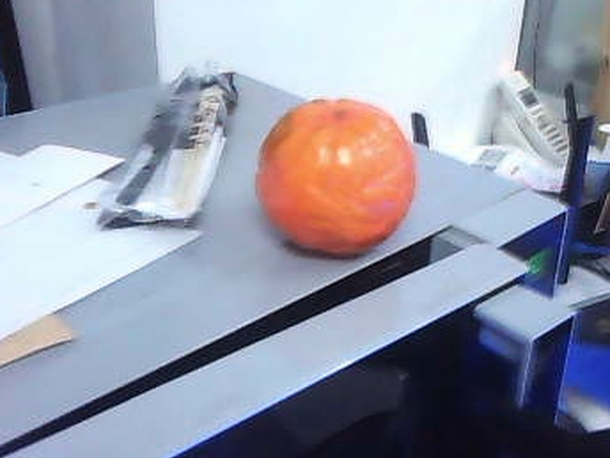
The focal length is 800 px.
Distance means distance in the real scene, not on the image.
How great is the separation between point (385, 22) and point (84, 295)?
0.655 metres

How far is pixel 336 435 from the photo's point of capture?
1.111 feet

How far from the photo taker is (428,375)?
1.204 ft

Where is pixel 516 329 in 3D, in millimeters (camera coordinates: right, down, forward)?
(94, 45, 351)

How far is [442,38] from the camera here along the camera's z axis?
101.1 centimetres

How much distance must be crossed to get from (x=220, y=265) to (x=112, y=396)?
93 millimetres

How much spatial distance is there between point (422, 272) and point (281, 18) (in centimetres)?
49.8

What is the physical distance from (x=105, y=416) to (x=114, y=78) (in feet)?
1.876

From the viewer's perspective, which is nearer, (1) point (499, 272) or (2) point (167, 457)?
(2) point (167, 457)

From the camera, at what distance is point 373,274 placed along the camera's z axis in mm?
398

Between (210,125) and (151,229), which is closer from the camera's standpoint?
(151,229)

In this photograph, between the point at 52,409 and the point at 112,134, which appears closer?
the point at 52,409

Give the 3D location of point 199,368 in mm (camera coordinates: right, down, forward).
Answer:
(-42, 56, 336)

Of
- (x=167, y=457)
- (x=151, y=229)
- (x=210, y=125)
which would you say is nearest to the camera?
(x=167, y=457)

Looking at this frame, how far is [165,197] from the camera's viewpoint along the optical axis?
42.8cm

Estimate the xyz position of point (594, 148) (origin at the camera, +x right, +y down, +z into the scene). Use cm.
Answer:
(38.5, -10.7, 103.5)

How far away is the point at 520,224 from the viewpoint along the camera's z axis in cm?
43.3

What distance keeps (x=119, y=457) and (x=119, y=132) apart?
287 millimetres

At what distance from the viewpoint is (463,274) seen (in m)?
0.386

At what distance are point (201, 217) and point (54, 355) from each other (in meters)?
0.123

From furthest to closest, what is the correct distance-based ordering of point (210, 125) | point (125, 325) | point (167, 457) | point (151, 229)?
point (210, 125), point (151, 229), point (125, 325), point (167, 457)

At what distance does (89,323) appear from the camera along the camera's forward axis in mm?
341

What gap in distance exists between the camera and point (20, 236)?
399mm
